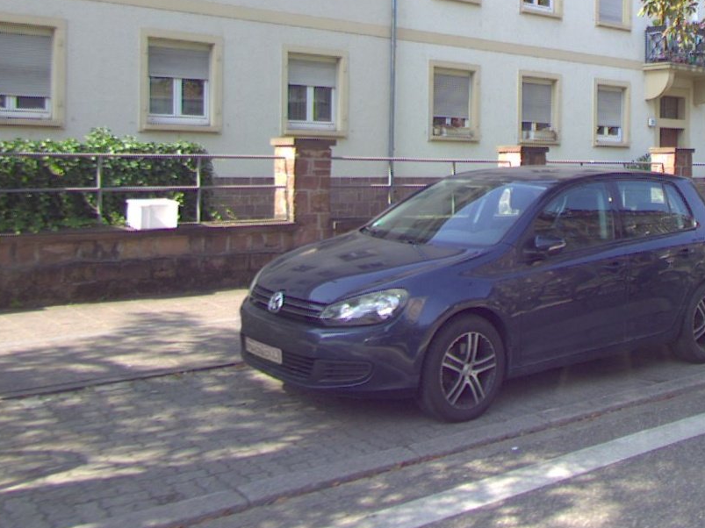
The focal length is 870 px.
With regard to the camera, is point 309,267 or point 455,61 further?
point 455,61

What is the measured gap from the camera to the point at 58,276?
28.0 feet

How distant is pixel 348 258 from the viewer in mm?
5446

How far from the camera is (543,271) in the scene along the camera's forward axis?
5.54m

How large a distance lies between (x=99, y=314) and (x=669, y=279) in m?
4.82

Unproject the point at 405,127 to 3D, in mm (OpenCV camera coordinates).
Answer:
(1123, -2767, 18194)

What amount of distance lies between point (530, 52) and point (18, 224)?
14.4 metres

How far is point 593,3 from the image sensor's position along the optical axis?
2111 centimetres

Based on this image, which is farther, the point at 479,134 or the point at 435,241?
the point at 479,134

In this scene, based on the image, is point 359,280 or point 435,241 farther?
point 435,241

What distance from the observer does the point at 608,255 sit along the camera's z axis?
19.1 feet

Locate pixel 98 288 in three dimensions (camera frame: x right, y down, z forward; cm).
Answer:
(-241, 21, 873)

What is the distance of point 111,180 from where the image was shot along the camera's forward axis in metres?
9.27

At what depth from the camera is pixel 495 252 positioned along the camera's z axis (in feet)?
17.8

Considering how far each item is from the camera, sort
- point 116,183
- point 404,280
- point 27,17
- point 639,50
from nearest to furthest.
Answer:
point 404,280
point 116,183
point 27,17
point 639,50

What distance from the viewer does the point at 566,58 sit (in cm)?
2075

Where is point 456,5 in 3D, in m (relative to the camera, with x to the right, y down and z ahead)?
(2.30, -5.47, 18.65)

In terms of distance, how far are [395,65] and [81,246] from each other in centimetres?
1051

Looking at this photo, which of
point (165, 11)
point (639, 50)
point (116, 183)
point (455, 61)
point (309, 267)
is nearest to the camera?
point (309, 267)

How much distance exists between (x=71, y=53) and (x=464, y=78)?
8631mm

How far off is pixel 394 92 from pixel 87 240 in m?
10.3

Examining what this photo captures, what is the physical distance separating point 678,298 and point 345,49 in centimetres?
1196

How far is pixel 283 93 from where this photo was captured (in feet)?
54.1
